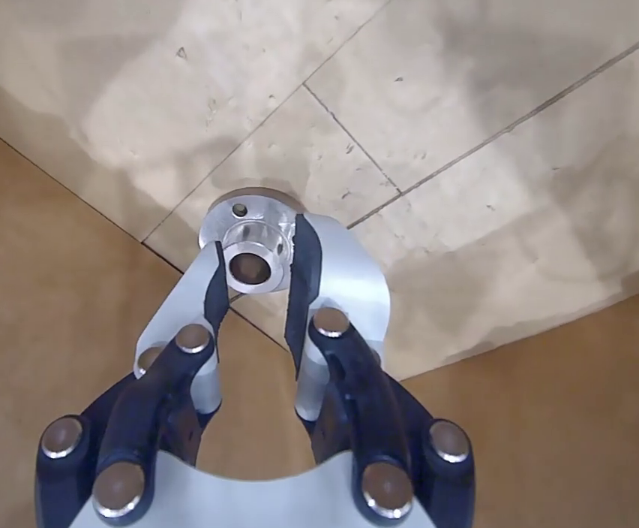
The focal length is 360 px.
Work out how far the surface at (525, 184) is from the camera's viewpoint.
0.155 metres

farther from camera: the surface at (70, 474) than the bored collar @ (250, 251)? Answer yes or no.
no

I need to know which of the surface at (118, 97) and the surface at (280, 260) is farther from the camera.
the surface at (280, 260)

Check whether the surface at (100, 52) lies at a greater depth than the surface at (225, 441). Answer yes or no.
no

